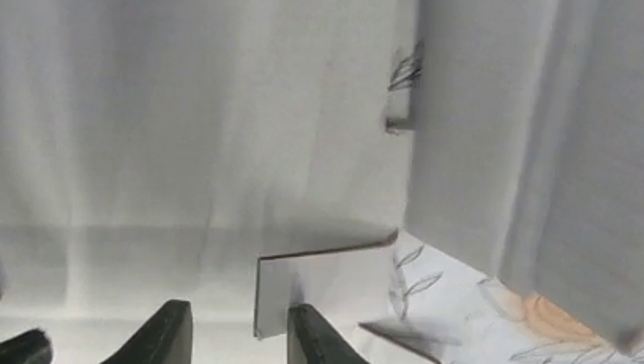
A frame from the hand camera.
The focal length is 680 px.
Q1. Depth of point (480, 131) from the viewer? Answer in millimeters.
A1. Estimated at 141 millimeters.

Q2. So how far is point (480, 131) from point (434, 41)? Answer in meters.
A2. Somewhere around 0.020 meters.

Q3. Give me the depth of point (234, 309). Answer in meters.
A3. Its depth is about 0.163 meters.

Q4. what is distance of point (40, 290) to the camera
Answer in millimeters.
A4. 156 millimeters, roughly.

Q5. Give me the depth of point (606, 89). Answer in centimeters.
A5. 13.0 centimeters from the camera.

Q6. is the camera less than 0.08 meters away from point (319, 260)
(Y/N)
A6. N

